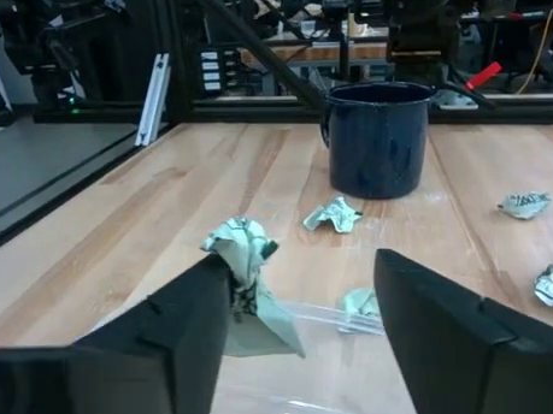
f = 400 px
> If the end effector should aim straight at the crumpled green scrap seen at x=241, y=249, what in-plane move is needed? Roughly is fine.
Left: 2 cm and up: 1 cm.
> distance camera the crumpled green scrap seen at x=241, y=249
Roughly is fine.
10 cm.
